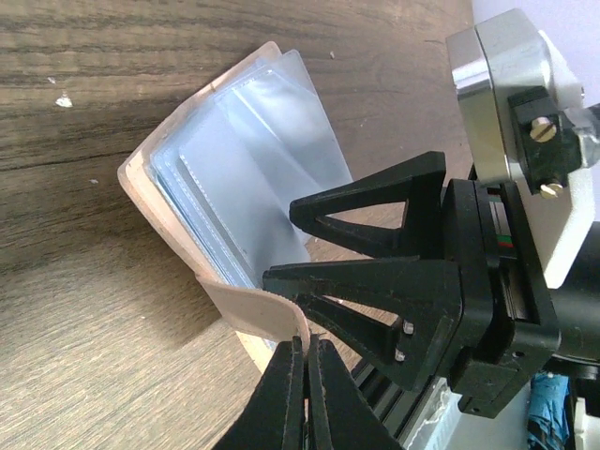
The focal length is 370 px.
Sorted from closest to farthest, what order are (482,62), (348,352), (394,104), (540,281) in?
(482,62)
(540,281)
(348,352)
(394,104)

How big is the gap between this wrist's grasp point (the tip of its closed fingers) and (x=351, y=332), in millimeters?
67

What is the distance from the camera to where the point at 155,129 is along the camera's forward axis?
0.16 m

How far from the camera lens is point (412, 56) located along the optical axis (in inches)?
15.11

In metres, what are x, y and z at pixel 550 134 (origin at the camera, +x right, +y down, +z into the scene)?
(0.062, -0.024, 0.092)

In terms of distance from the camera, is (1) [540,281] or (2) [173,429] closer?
(1) [540,281]

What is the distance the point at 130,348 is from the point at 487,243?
0.473ft

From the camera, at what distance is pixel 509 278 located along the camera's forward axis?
12.3 cm

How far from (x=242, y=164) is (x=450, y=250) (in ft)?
0.35

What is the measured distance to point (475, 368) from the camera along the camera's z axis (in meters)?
0.12

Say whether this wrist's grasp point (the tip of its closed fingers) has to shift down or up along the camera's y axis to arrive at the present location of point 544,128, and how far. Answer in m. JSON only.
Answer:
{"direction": "up", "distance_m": 0.060}

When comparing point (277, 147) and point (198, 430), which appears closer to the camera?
point (198, 430)

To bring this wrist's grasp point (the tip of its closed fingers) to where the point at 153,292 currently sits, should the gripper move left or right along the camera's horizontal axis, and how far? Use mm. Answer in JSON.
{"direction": "left", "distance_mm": 65}

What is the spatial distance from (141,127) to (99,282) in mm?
67

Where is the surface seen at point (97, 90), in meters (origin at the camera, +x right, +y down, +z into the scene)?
(-0.082, -0.055, 0.144)

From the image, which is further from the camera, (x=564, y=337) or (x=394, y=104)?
(x=394, y=104)

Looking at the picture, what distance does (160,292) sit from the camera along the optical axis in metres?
0.16

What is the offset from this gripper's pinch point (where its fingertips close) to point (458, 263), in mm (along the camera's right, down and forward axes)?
(53, -22, 31)

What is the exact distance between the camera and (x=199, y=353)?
0.568 ft

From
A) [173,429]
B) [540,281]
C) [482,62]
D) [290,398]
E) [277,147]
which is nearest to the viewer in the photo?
[290,398]

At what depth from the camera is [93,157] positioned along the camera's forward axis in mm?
142

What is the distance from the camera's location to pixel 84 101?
0.14 m

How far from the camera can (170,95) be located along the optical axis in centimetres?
16.9

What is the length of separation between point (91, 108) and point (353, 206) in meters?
0.12

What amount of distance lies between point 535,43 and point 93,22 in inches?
6.15

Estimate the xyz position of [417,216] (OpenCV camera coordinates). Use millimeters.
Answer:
(55, -6, 179)

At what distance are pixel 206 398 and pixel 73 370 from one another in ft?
0.21
